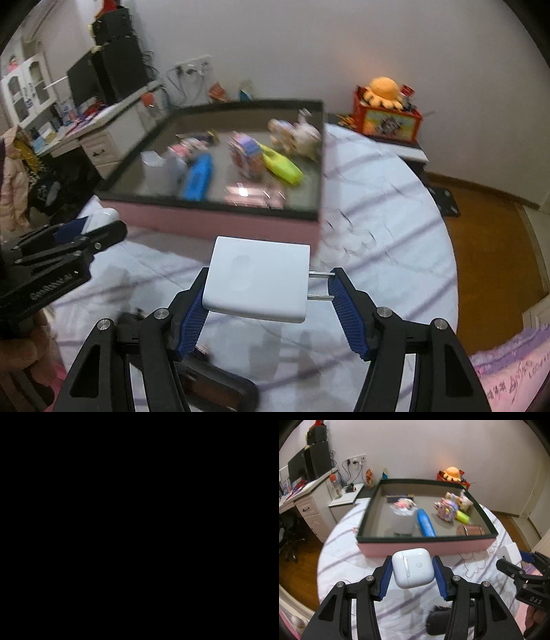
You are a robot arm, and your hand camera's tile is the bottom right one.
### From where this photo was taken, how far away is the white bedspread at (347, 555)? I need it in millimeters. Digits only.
182

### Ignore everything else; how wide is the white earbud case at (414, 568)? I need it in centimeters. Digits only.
4.1

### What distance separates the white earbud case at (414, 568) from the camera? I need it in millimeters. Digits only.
98

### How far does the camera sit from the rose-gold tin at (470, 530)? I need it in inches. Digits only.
7.3

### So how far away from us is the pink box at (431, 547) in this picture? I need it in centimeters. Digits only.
17.1

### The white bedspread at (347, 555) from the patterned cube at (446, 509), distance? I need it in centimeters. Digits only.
24.6

